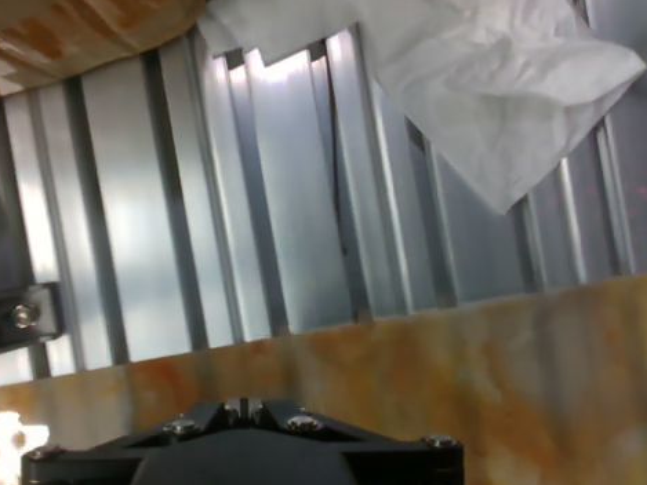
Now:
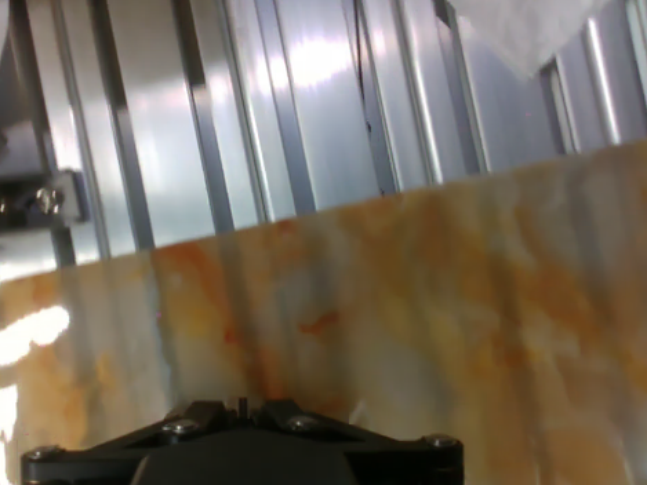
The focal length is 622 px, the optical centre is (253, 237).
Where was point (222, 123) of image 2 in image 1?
[199, 240]
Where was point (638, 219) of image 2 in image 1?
[601, 359]
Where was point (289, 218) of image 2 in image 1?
[263, 338]
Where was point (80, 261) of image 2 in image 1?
[56, 373]
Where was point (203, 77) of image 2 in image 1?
[181, 193]
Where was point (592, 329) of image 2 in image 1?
[552, 464]
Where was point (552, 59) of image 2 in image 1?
[524, 198]
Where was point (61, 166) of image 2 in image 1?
[38, 279]
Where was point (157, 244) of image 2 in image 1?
[133, 360]
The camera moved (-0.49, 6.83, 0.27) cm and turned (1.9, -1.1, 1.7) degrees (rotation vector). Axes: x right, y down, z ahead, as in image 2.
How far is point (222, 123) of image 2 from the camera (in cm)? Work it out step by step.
Same point in image 1: (199, 240)
Lens distortion: small
Corrected for the turn = (199, 240) rotated by (-1.9, 1.1, -1.7) degrees = (211, 262)
Disparity in y = 262 - 123 = 139 px
Pixels from centre = 262 - 237 = 25 px
Depth = (focal length × move down - pixels from centre × move ahead) / disparity = (622 × 6.83 - 25 × 0.27) / 139 = (4248.26 - 6.75) / 139 = 4241.51 / 139 = 30.5 cm
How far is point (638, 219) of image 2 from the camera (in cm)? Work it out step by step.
Same point in image 1: (601, 359)
Lens distortion: small
Corrected for the turn = (601, 359) rotated by (-1.9, 1.1, -1.7) degrees = (623, 371)
Disparity in y = 371 - 219 = 152 px
Pixels from centre = 371 - 237 = 134 px
Depth = (focal length × move down - pixels from centre × move ahead) / disparity = (622 × 6.83 - 134 × 0.27) / 152 = (4248.26 - 36.18) / 152 = 4212.08 / 152 = 27.7 cm
